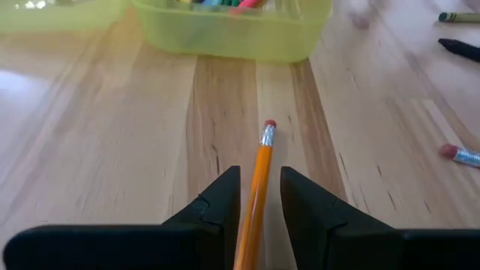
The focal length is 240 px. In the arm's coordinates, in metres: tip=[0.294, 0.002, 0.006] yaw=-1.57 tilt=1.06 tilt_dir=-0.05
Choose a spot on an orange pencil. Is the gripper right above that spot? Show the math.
Orange pencil: pixel (256, 176)
Where the gripper would land: (261, 190)
Error right in the image ≈ -0.002 m
Error up in the image ≈ 0.008 m
Image right, in the arm's axes = (cos(yaw), sin(yaw)) = (cos(-1.57), sin(-1.57)) = (0.001, -1.000)
Image up, in the arm's axes = (-sin(yaw), cos(yaw)) = (1.000, 0.001)
Move = error right × image right + error up × image up = -0.002 × (0.001, -1.000) + 0.008 × (1.000, 0.001) = (0.008, 0.002) m
Goal = tip + move = (0.294, 0.002) + (0.008, 0.002) = (0.302, 0.004) m
Distance to move = √(0.008² + 0.002²) = 0.008 m
Lined up (within 0.02 m)? 0.008 < 0.02, so yes
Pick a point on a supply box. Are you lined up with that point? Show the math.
Supply box: pixel (232, 34)
Where the gripper would land: (261, 190)
Error right in the image ≈ -0.018 m
Error up in the image ≈ 0.104 m
Image right, in the arm's axes = (cos(yaw), sin(yaw)) = (cos(-1.57), sin(-1.57)) = (0.001, -1.000)
Image up, in the arm's axes = (-sin(yaw), cos(yaw)) = (1.000, 0.001)
Move = error right × image right + error up × image up = -0.018 × (0.001, -1.000) + 0.104 × (1.000, 0.001) = (0.104, 0.018) m
Goal = tip + move = (0.294, 0.002) + (0.104, 0.018) = (0.398, 0.020) m
Distance to move = √(0.104² + 0.018²) = 0.106 m
Lined up (within 0.02 m)? 0.106 ≥ 0.02, so no
